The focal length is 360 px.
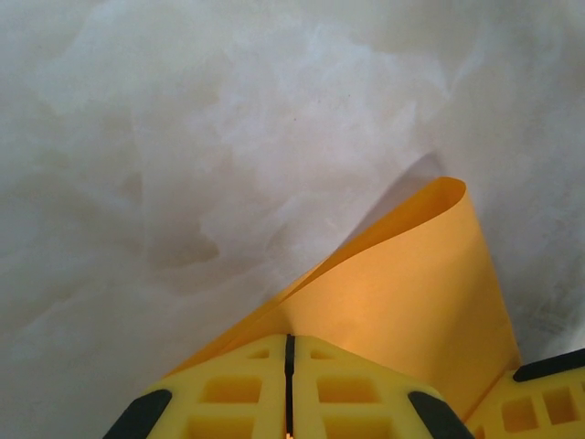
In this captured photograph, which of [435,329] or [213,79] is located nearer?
[213,79]

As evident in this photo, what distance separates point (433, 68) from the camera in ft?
0.33

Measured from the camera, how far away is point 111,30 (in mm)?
68

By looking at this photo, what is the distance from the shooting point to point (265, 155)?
0.276 feet

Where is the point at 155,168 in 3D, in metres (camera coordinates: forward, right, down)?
(0.075, -0.027, -0.011)

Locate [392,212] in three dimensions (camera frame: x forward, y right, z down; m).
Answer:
(0.102, 0.030, -0.003)

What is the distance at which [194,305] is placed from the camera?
0.08 m

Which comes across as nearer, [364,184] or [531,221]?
[364,184]

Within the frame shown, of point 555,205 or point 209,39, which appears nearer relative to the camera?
point 209,39

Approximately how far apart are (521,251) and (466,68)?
0.07 metres

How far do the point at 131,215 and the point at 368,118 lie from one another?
0.206 ft

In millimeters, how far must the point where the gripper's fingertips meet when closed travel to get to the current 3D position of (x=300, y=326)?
7

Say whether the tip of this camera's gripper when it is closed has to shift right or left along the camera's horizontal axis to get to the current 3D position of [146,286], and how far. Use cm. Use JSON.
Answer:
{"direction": "left", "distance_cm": 3.1}

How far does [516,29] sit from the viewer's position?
110 millimetres

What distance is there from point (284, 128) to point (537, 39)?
9.4 centimetres

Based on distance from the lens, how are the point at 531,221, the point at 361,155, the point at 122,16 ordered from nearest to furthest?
the point at 122,16, the point at 361,155, the point at 531,221

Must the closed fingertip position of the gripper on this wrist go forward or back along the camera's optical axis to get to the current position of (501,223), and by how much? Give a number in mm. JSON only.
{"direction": "forward", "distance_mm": 27}

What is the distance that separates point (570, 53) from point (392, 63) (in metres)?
0.08

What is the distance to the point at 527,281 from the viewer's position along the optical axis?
0.433 feet

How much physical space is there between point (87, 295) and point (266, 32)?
68 millimetres

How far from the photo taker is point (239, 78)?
0.08m

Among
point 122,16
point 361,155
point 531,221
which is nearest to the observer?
point 122,16

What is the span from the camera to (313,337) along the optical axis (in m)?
0.09

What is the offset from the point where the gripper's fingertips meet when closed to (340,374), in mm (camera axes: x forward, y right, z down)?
(-22, 10, -4)

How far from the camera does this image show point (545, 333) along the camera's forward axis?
14.2cm

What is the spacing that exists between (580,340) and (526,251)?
0.202ft

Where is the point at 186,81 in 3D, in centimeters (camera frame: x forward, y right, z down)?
(7.5, -2.1, -2.9)
